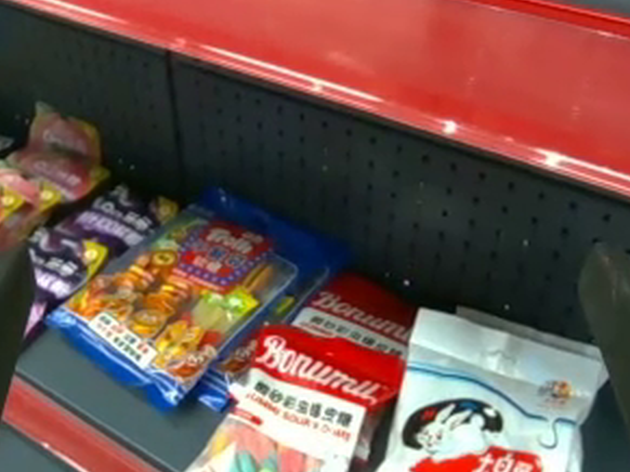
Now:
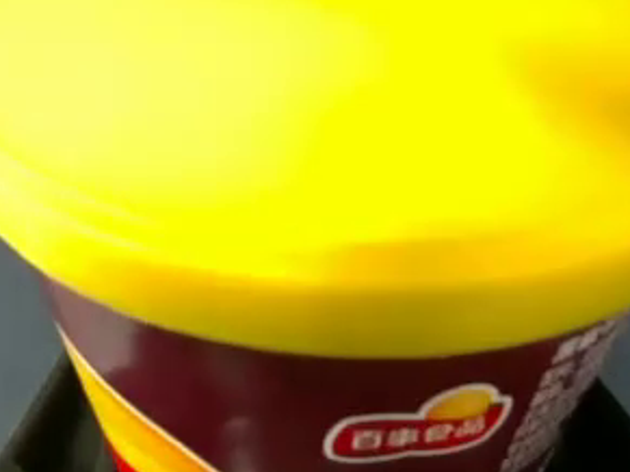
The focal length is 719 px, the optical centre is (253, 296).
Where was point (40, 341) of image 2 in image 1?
out of view
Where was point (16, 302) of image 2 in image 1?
out of view
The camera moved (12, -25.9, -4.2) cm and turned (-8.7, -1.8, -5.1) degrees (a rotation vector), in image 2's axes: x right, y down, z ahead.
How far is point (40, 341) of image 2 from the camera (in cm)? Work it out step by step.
In image 1: out of view, so can't triangulate
Depth by eye ≈ 32.9 cm
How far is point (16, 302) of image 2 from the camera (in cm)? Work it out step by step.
In image 1: out of view, so can't triangulate
Depth by eye ≈ 34.2 cm
